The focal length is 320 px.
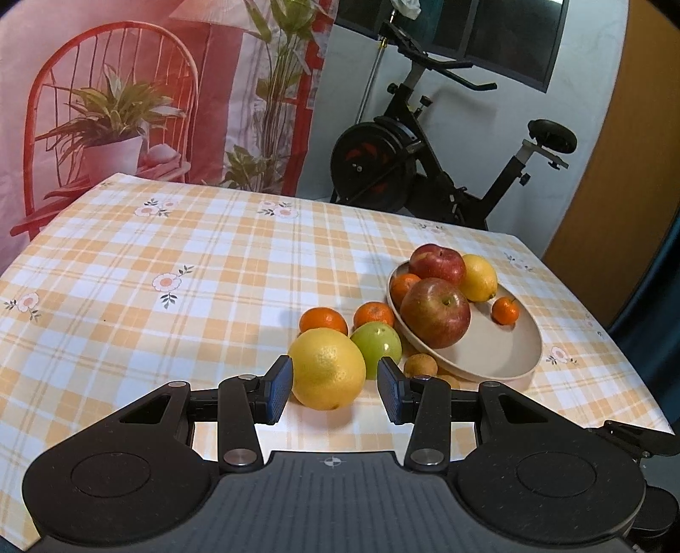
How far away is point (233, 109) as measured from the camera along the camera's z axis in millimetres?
701

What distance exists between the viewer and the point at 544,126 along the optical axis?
78.9 cm

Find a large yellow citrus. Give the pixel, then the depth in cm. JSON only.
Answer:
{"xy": [327, 368], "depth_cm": 20.0}

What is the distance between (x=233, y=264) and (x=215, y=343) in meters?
0.116

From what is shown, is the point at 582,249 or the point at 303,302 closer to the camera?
the point at 303,302

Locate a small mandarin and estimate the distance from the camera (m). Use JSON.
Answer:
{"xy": [505, 310], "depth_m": 0.339}

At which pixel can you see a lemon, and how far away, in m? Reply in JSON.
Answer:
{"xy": [479, 277], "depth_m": 0.347}

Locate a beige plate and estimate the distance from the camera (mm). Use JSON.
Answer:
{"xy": [502, 365], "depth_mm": 296}

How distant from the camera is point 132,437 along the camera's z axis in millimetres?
60

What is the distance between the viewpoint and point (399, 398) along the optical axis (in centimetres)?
10.4

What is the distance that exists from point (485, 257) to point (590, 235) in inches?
19.41

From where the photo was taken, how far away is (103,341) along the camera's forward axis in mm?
217

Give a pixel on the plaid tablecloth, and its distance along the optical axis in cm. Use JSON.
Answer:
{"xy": [169, 238], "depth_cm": 35.6}

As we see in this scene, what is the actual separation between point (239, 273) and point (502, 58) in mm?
1662

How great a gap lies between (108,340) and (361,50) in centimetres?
170.4

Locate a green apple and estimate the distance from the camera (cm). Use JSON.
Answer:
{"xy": [378, 348], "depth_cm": 23.8}

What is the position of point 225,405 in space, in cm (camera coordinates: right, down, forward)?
(-3.1, 3.3, 8.3)

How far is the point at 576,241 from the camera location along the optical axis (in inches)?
27.76

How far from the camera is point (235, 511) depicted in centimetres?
4.5

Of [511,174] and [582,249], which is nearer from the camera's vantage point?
[582,249]

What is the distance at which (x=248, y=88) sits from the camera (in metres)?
0.696

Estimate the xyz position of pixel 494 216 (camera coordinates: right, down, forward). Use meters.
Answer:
(0.774, -0.348, 1.354)

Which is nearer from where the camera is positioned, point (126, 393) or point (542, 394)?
point (126, 393)
